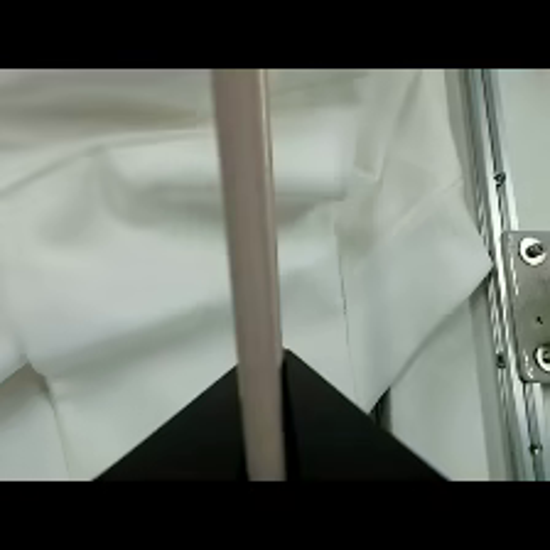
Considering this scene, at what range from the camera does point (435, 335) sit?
36.4 centimetres

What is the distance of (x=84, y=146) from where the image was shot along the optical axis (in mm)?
356

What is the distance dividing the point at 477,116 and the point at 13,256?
31.0 cm

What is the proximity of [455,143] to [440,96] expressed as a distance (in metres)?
0.034

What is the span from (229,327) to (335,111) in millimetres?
161

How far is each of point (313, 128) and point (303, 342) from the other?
0.139 m

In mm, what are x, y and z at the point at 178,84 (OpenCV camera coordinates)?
(-48, -122, 358)

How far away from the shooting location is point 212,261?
34.6 centimetres

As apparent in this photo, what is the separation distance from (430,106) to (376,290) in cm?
13.6

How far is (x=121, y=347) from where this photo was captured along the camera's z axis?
0.327 metres

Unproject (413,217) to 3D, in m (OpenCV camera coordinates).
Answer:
(0.098, -0.042, 0.367)

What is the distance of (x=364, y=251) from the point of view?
361 mm

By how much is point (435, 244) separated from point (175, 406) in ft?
0.597

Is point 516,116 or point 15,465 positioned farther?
point 516,116

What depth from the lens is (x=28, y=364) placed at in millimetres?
315

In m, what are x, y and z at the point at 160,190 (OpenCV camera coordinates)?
(-0.058, -0.057, 0.356)

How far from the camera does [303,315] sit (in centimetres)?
34.7

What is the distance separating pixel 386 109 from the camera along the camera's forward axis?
1.286 feet

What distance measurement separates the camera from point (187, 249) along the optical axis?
34.8cm
